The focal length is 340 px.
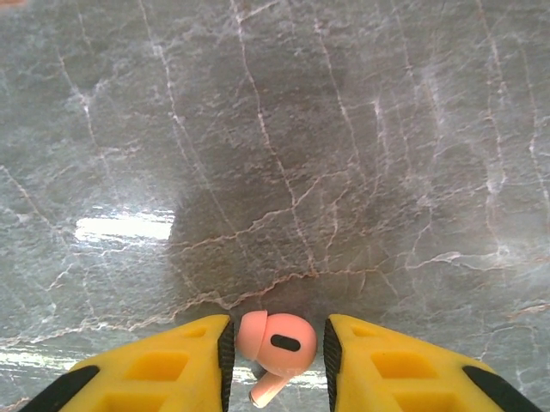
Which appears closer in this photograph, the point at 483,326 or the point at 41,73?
the point at 41,73

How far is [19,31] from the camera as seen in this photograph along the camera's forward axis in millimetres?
72

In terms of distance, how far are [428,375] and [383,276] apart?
3.0 cm

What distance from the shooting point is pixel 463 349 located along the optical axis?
0.323 ft

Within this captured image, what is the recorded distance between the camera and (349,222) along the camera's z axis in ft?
0.283

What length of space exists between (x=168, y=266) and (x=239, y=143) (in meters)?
0.038

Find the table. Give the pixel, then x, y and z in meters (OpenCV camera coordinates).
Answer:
(276,129), at (-0.001, -0.017, 0.079)

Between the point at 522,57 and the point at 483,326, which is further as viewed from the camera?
the point at 483,326

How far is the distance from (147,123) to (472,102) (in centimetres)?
7.6

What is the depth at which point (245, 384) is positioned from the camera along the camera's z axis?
0.337ft

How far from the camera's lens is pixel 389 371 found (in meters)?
0.071

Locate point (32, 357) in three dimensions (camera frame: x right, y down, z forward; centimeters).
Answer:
(-7.3, 4.6, 9.9)

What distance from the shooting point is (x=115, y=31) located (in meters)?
0.072

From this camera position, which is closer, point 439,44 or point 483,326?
point 439,44

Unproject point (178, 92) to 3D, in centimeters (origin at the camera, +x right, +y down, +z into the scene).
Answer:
(-2.3, -2.5, 7.6)

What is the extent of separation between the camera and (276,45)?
0.073m

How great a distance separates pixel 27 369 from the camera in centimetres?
10.0
